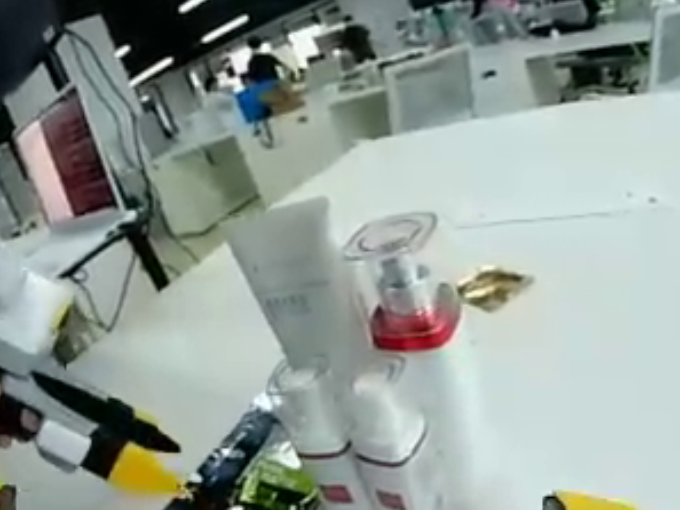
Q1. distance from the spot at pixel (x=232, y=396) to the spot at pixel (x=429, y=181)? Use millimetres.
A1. ~517 millimetres

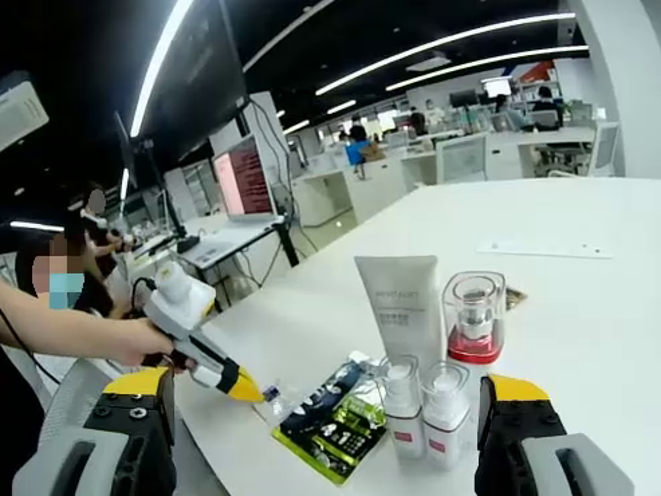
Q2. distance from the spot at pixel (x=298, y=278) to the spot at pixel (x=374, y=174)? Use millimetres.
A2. ~2362 millimetres

